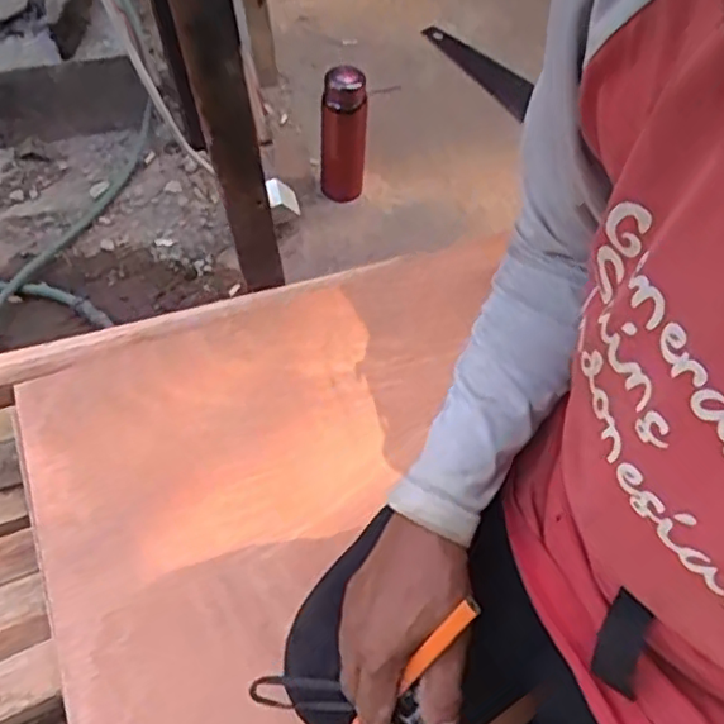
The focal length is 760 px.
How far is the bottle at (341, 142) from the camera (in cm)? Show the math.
Edge pixels: (344, 65), (343, 202)
Physical size ≈ 24.1 cm
Size in the image = √((344 - 343)² + (202 - 65)²) = 137 px
Depth = focal length · physical size / size in the image = 760 · 24.1 / 137 = 133.7 cm
